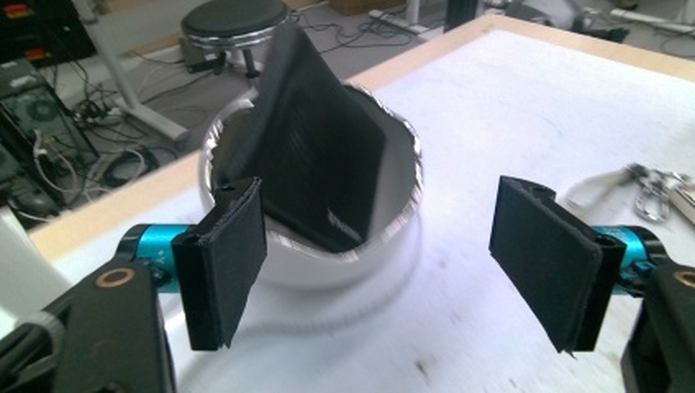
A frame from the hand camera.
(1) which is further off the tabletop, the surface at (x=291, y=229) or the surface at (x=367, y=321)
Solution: surface at (x=291, y=229)
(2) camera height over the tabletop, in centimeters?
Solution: 22.1
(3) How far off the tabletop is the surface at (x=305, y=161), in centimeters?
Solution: 10.4
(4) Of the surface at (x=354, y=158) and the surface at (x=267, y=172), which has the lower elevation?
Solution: surface at (x=354, y=158)
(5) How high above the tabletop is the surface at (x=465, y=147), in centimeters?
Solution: 0.0
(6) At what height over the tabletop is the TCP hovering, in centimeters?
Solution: 13.6
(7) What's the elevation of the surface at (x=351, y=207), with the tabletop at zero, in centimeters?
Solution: 6.6
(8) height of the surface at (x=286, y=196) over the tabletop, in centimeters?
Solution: 10.1
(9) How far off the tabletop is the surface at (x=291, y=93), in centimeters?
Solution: 13.3
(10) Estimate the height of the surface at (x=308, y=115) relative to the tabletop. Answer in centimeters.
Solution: 11.9
